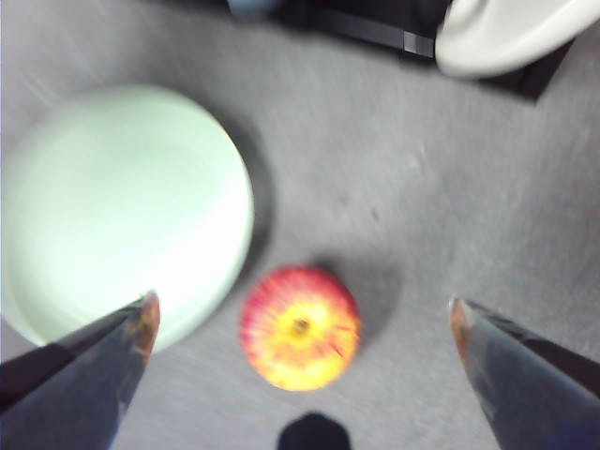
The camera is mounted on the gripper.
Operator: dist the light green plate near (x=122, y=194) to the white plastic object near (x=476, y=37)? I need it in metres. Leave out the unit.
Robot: 0.27
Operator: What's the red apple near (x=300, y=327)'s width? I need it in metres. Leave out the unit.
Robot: 0.07
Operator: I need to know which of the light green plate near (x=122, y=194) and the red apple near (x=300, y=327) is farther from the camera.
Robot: light green plate
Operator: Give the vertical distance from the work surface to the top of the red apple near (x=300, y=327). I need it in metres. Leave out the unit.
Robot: 0.06
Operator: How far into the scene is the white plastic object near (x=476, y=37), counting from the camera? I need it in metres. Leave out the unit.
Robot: 0.26
